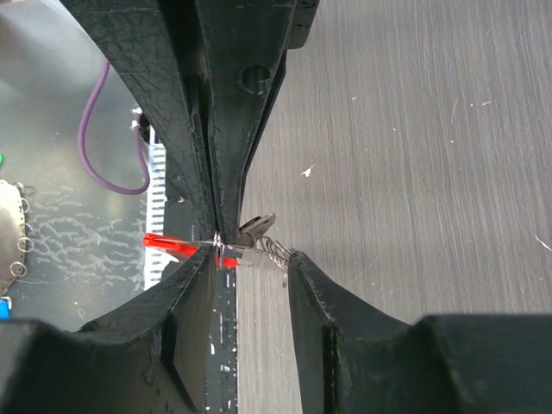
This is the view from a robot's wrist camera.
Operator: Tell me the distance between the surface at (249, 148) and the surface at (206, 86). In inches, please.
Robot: 0.9 in.
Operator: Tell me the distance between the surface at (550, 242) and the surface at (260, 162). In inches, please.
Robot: 14.4 in.
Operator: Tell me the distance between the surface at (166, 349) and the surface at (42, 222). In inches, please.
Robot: 22.4 in.
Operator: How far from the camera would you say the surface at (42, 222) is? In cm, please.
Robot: 53.8 cm.
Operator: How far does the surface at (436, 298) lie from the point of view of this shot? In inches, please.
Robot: 18.0 in.
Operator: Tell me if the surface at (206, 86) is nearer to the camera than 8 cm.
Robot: No.
